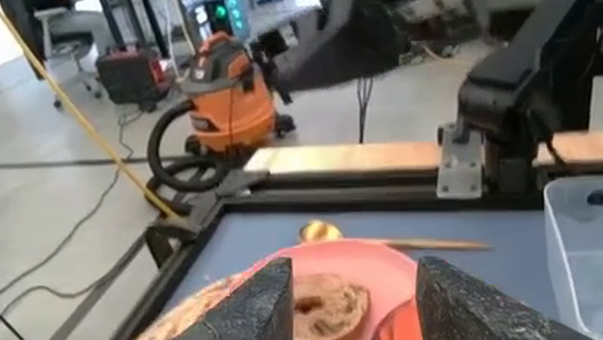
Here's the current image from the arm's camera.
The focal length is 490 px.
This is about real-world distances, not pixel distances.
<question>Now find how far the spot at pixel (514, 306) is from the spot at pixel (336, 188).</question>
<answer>570 mm</answer>
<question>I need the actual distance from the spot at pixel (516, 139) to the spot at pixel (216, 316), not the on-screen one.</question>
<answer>Estimated: 517 mm.</answer>
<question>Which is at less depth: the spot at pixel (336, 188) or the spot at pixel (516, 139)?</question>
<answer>The spot at pixel (516, 139), I think.</answer>
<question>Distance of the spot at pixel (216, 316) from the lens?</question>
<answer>I'd say 74 mm.</answer>
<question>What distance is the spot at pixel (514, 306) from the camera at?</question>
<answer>Approximately 76 mm.</answer>
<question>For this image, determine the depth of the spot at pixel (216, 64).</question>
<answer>2667 mm from the camera.</answer>
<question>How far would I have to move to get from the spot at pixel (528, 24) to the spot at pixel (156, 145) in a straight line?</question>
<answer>The distance is about 2215 mm.</answer>
